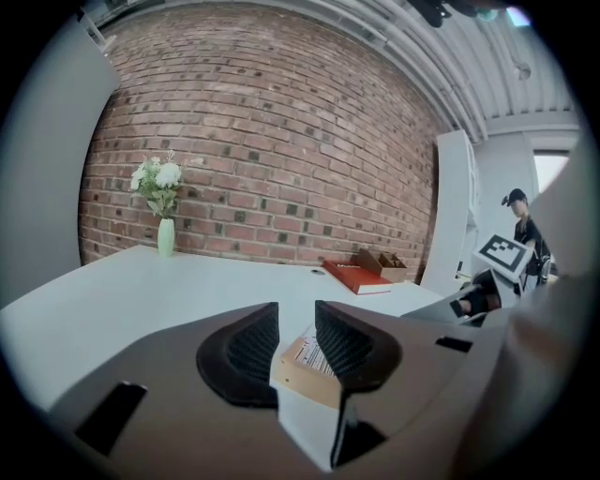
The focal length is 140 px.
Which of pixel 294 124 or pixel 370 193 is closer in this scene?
pixel 294 124

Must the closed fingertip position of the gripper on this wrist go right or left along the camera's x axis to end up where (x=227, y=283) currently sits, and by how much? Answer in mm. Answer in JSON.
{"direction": "left", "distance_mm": 193}

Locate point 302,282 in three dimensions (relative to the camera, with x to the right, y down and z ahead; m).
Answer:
(0.011, 0.146, 0.433)

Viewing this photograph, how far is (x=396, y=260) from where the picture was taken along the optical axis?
623 millimetres

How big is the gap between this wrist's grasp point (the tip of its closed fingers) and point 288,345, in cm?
14.5

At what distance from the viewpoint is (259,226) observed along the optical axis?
1.708 ft

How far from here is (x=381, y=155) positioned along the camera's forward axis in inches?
25.86

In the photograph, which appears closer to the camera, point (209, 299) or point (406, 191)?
point (209, 299)

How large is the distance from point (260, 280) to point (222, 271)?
4.78 inches

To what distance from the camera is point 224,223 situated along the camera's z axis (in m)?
0.479

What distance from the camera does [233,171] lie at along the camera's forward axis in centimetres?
46.0

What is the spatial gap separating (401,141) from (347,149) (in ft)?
1.682

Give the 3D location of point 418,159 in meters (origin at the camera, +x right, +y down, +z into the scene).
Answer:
(0.889, -0.570, 0.787)

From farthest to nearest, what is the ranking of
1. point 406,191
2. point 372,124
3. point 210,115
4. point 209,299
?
point 406,191 → point 372,124 → point 210,115 → point 209,299

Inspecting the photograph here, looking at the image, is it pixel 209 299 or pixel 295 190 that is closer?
pixel 209 299

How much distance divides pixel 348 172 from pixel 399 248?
612 millimetres

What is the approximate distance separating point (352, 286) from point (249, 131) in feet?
2.177

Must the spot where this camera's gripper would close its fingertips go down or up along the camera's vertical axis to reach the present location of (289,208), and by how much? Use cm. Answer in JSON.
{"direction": "up", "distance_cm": 16.3}

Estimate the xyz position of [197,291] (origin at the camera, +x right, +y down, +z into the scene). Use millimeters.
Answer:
(-227, 123, 266)

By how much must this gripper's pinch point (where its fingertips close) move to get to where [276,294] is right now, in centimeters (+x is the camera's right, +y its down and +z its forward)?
(-6.5, 9.3, 22.6)

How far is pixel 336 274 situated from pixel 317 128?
0.617 m

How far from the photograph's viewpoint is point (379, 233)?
72.5 centimetres

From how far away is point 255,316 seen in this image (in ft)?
0.270

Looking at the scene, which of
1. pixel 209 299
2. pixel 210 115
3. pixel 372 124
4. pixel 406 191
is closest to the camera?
pixel 209 299

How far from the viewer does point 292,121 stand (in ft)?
1.610

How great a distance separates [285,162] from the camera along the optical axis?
1.683 ft

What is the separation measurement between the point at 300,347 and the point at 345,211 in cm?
58.1
